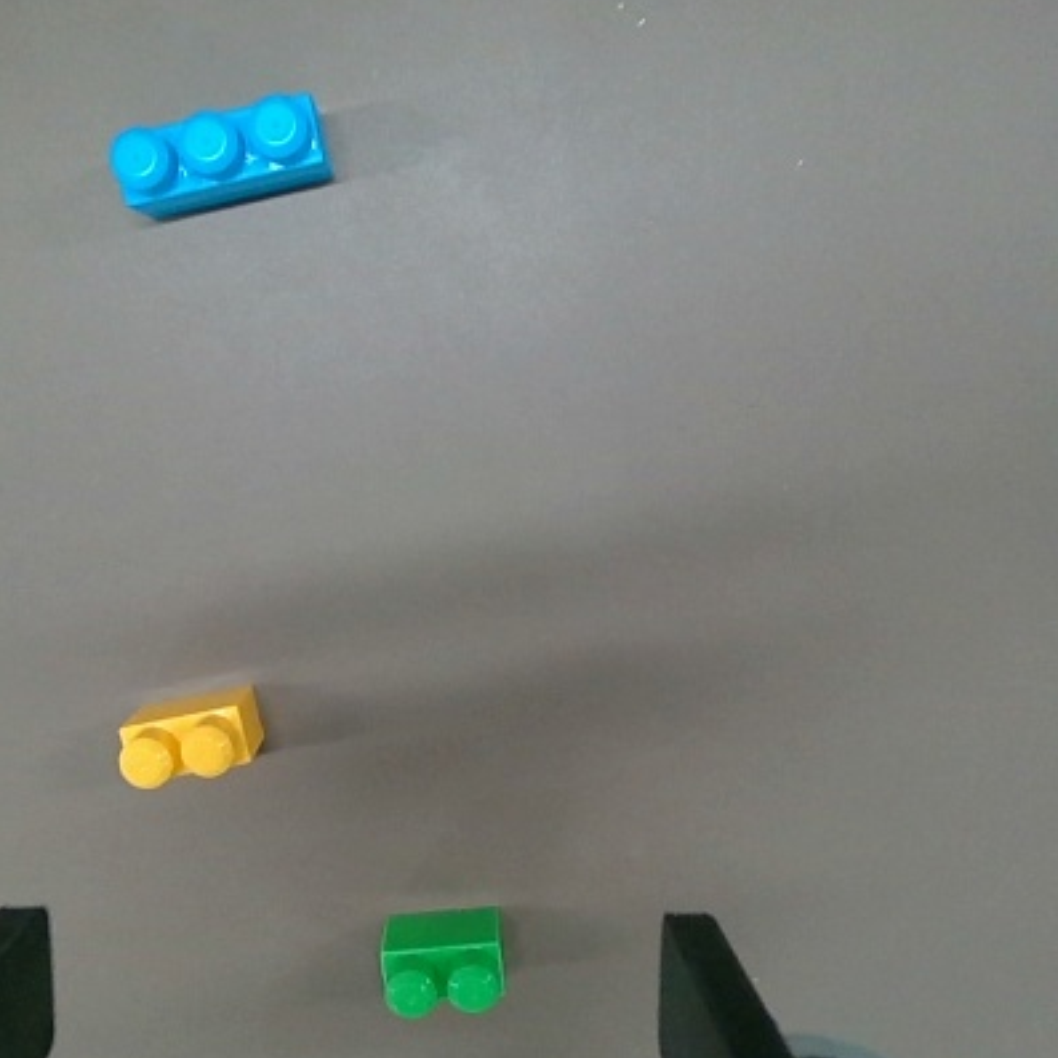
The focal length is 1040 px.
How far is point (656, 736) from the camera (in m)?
0.55
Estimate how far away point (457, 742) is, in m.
0.55
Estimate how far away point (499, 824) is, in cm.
56.1
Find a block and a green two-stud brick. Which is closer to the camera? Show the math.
Block: pixel (243, 153), depth ≈ 46.5 cm
Green two-stud brick: pixel (438, 952), depth ≈ 53.5 cm
Comparison: 46.5 < 53.5
Closer to the camera: block
